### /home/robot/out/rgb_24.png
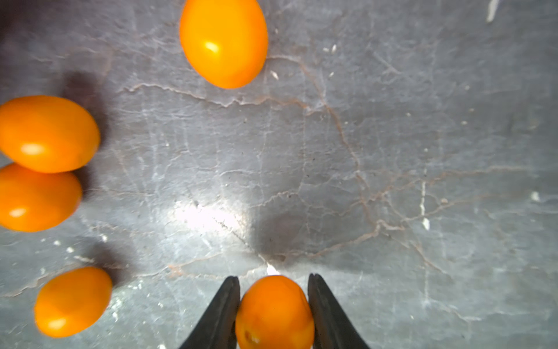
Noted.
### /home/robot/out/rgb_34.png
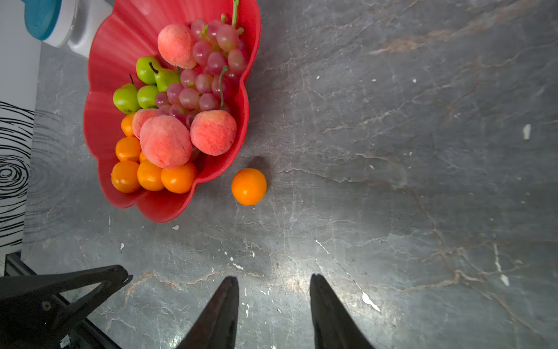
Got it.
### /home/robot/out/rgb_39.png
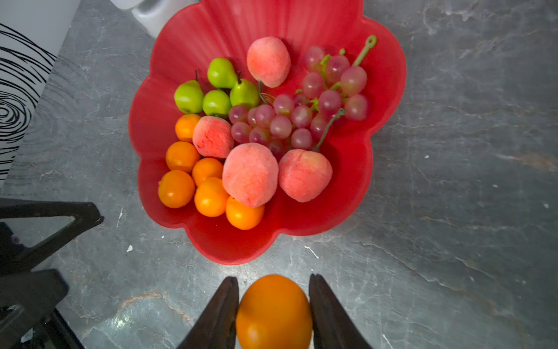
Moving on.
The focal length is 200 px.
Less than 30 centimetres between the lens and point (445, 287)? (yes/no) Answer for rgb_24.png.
yes
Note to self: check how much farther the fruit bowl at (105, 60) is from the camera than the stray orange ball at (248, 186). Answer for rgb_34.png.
7.5 centimetres more distance.
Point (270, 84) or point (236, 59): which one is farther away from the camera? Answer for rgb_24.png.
Point (270, 84) is the farther one.
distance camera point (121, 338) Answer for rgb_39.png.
Maybe 23.6 centimetres.
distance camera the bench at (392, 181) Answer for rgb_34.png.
15.2 centimetres.
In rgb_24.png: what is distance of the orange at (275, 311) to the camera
About 7.4 centimetres.
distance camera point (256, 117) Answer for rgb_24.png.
I'd say 9.6 centimetres.
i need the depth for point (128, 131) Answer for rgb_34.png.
23.9 centimetres.
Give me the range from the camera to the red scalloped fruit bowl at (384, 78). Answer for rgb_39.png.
The camera is 14.0 centimetres from the red scalloped fruit bowl at (384, 78).
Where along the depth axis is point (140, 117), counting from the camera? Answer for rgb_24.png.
Estimated at 10.1 centimetres.
